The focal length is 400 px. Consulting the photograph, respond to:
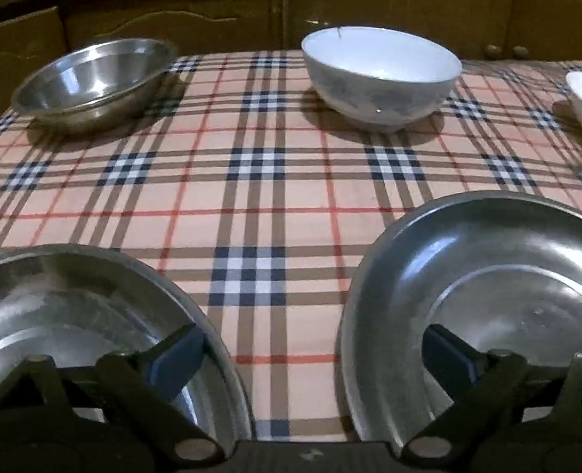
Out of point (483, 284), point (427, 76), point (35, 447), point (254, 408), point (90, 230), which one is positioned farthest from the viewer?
point (427, 76)

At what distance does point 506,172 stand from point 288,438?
26.1 centimetres

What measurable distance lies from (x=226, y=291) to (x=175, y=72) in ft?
1.04

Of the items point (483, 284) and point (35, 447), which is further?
point (483, 284)

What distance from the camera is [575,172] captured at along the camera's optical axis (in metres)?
0.30

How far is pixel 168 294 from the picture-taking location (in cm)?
16.9

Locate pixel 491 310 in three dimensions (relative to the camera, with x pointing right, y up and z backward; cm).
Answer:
(10.7, -4.0, -19.1)

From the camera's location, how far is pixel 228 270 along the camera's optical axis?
0.22m

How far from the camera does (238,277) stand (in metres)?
0.22

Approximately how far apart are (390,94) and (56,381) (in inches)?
10.15

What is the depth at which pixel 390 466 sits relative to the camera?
0.06 meters

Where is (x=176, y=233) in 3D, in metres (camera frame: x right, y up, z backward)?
(-0.071, 0.002, -0.240)

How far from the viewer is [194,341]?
133 millimetres

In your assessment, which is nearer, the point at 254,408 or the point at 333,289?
the point at 254,408

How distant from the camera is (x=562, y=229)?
0.688ft

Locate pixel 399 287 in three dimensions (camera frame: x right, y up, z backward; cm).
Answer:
(5.5, -2.6, -19.5)

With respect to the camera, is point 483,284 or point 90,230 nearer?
point 483,284

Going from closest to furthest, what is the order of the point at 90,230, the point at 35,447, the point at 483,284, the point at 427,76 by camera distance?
the point at 35,447 → the point at 483,284 → the point at 90,230 → the point at 427,76

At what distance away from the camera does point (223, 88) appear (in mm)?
381

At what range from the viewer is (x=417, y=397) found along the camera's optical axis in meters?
0.16

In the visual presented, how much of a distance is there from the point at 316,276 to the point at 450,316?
0.07m

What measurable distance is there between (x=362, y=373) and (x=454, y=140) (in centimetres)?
24.3

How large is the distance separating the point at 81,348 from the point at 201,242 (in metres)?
0.10
